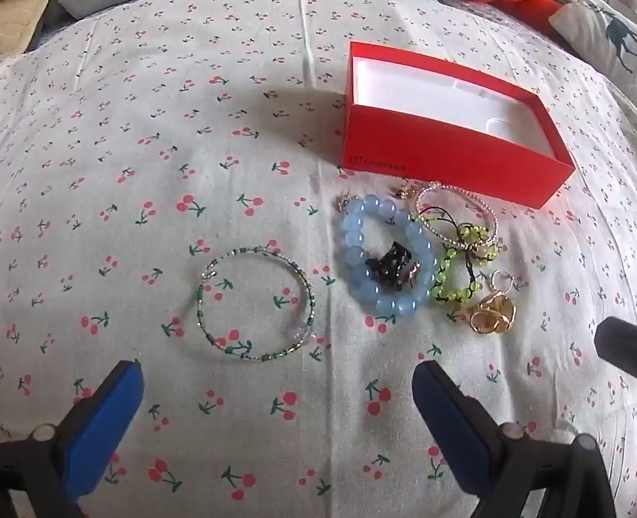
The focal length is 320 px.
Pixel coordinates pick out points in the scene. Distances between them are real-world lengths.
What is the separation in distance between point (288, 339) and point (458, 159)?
0.528 ft

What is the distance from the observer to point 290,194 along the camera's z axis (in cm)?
19.7

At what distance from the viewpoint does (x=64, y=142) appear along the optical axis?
0.707 feet

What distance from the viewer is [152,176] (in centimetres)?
19.2

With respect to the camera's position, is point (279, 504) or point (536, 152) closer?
point (279, 504)

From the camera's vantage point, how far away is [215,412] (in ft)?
0.431

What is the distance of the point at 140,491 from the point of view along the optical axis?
4.01 inches

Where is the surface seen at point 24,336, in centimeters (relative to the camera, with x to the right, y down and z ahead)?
(-18.1, 4.7, 13.1)

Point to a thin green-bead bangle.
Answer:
(258,305)

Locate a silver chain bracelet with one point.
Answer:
(455, 197)

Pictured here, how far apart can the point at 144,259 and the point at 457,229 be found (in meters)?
0.191

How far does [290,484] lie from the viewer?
4.50 inches

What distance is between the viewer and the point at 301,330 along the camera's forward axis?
15.7 cm

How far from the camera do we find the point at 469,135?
0.177 meters

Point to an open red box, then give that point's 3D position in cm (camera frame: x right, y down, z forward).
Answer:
(444, 154), at (8.6, -7.0, 19.6)

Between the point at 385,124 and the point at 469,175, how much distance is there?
76 millimetres

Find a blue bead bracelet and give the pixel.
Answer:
(356, 228)

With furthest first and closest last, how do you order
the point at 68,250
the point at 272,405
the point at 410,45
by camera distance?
the point at 410,45
the point at 68,250
the point at 272,405

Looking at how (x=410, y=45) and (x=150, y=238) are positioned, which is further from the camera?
(x=410, y=45)

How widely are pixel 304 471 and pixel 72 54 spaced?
0.537 meters

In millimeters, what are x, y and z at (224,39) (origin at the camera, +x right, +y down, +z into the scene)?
(-98, -256, 294)

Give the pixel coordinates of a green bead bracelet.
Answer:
(449, 285)
